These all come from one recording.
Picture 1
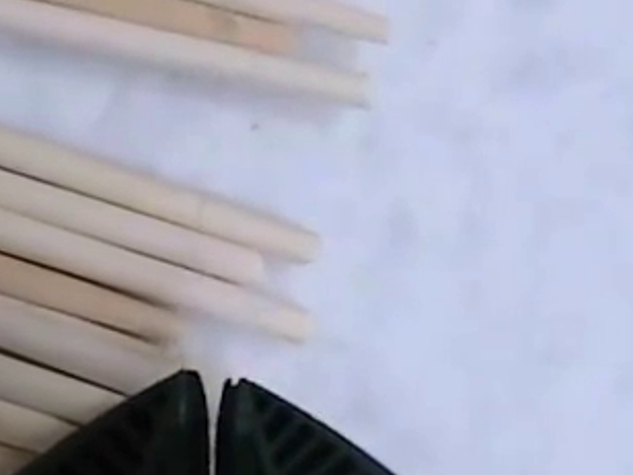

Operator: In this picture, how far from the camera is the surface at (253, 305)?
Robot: 0.162 m
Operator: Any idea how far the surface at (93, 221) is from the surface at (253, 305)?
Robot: 0.031 m
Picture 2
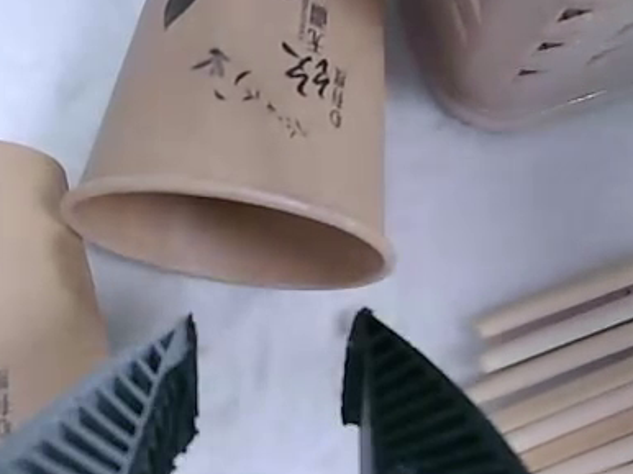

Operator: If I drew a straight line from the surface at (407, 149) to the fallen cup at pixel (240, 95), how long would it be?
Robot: 0.078 m
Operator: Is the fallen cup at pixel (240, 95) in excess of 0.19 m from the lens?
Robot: no
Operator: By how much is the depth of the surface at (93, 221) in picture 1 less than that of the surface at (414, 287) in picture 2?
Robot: 0.044 m
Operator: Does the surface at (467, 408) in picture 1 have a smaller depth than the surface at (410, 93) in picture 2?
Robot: yes
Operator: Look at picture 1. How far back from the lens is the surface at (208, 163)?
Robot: 0.168 m
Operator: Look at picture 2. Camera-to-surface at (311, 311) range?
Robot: 0.197 m
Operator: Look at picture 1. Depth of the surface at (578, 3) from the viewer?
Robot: 0.194 m
